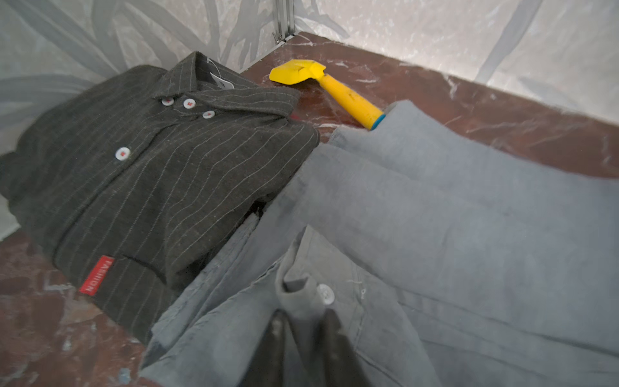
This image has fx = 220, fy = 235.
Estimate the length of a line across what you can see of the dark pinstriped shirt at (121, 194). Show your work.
Real span ≈ 24.7 cm
Edge pixels: (58, 267), (230, 70)
Span in the image = √((230 − 58)² + (267 − 70)²) = 262 px
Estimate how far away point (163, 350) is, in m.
0.128
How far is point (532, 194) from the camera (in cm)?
22.3
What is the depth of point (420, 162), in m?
0.245
